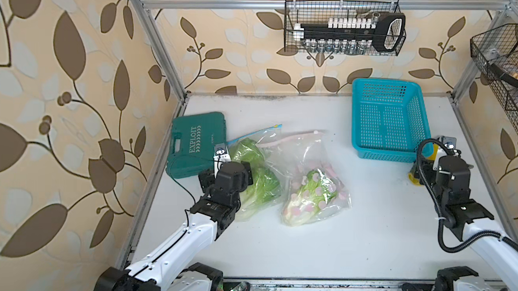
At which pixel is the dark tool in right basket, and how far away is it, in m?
(495, 69), 0.773 m
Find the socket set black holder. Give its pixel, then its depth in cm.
(385, 31), 84.9 cm
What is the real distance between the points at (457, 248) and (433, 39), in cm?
77.0
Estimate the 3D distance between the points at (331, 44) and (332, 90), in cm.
38.2
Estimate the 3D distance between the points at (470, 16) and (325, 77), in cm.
55.1
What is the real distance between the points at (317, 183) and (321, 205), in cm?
6.6
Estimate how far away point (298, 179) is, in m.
0.85
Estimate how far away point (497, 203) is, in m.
0.96
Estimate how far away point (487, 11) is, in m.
0.97
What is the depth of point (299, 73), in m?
1.18
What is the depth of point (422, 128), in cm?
100.6
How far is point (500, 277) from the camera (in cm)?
50.4
